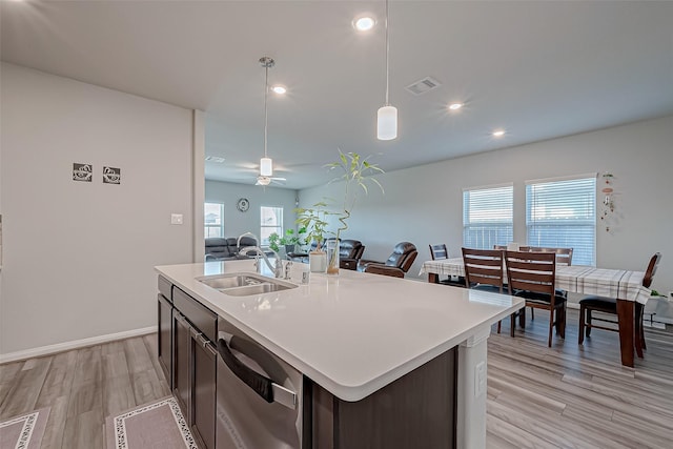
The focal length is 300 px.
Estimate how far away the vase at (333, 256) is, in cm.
196.1
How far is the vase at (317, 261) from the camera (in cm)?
206.2
